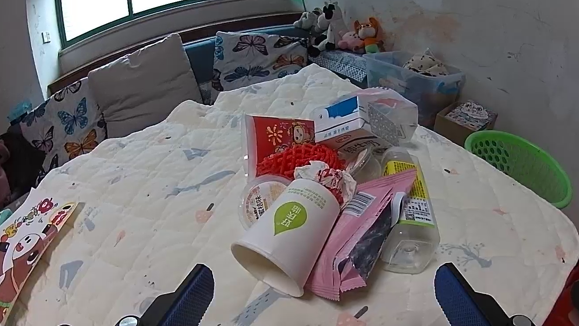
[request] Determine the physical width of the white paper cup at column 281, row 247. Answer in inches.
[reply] Best guess: 2.1 in.
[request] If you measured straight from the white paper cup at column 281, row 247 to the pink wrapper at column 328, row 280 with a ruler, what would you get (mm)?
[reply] Somewhere around 46 mm.
